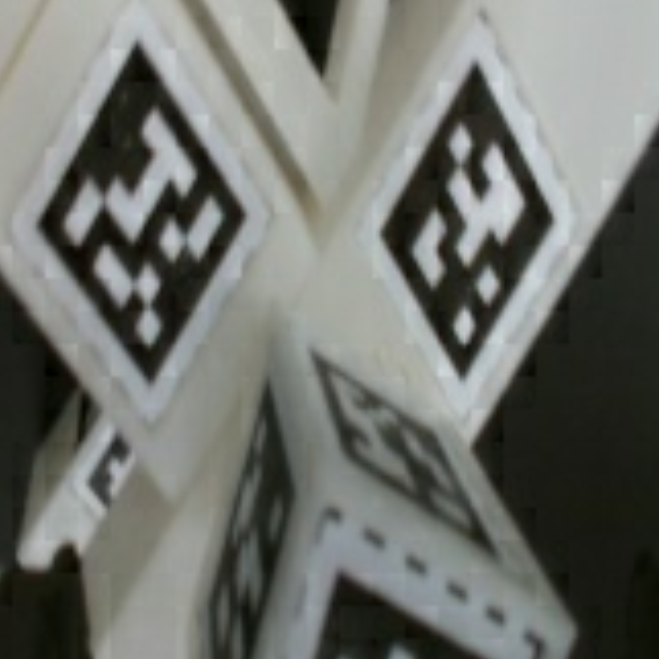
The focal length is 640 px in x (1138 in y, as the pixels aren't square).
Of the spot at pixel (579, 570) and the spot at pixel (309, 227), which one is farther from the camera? spot at pixel (579, 570)
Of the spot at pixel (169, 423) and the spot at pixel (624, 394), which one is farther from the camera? spot at pixel (624, 394)
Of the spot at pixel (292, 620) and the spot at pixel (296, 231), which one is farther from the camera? spot at pixel (296, 231)
